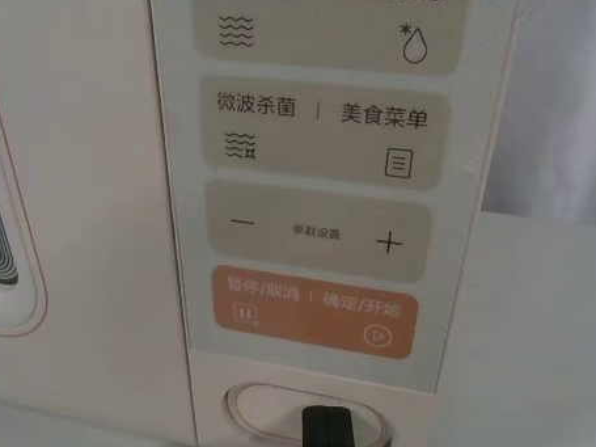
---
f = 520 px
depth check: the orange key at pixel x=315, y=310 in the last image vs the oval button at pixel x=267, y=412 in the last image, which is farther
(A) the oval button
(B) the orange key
A
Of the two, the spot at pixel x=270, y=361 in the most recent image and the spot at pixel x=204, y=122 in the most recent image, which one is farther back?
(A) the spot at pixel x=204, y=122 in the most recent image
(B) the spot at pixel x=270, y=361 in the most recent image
B
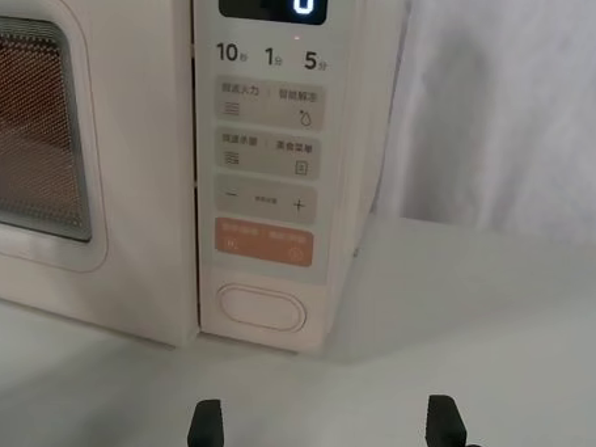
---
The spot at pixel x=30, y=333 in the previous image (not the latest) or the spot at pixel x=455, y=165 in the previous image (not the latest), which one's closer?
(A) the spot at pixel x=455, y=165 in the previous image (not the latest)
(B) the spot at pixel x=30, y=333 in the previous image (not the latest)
A
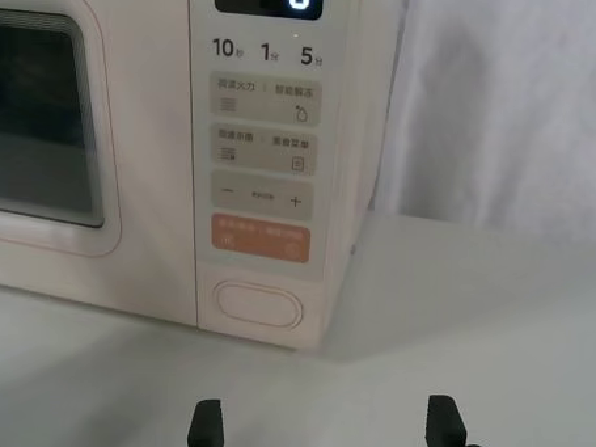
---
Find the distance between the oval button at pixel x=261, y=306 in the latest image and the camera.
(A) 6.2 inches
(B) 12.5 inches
B
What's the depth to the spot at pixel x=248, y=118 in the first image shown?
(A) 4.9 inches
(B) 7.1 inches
A
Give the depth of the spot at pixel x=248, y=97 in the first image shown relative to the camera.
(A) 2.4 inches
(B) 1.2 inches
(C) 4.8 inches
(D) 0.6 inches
C
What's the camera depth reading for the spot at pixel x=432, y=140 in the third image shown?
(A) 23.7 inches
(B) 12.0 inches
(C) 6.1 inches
A
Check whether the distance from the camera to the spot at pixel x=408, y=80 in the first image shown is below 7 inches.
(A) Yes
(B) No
A
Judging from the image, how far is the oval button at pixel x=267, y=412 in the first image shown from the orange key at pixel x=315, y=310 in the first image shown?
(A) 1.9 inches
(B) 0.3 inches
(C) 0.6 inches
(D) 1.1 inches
A
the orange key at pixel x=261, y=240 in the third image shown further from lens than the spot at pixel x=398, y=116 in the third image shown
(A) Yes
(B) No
B
